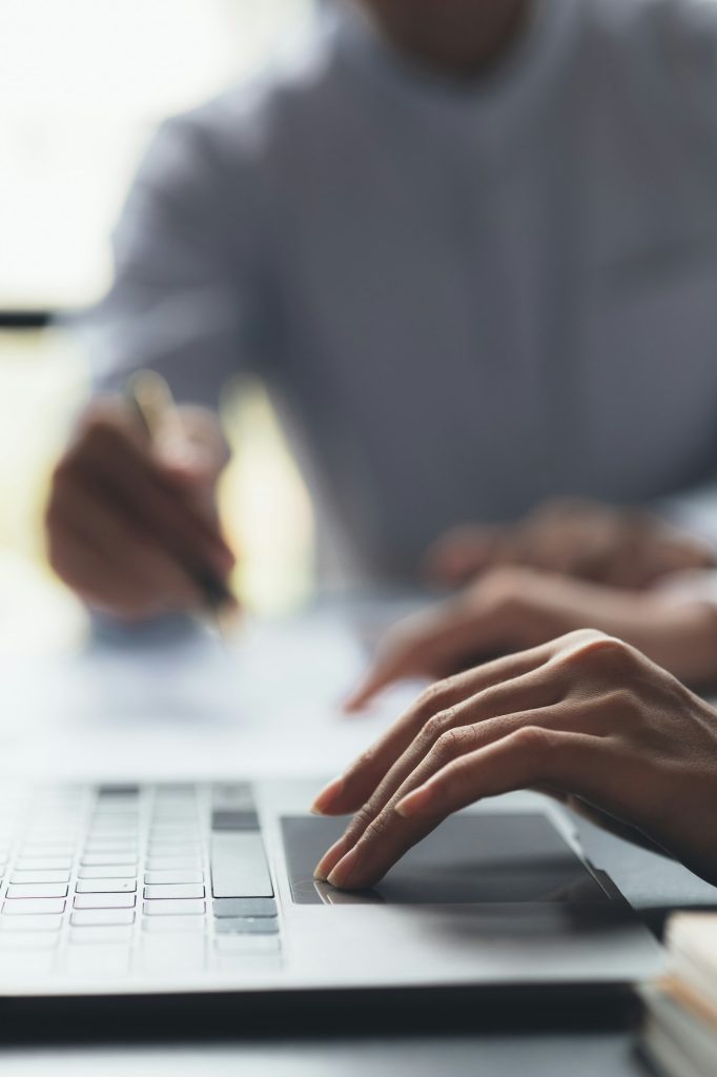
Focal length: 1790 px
Query: How long is the pen at (x=168, y=418), as best you can tell?
A) 94 cm
B) 48 cm
C) 24 cm
D) 12 cm
Result: D
Query: need distance the keyboard key at (x=101, y=917) to the pen at (x=168, y=418)
A) 13 cm
B) 23 cm
C) 41 cm
D) 7 cm
Result: C
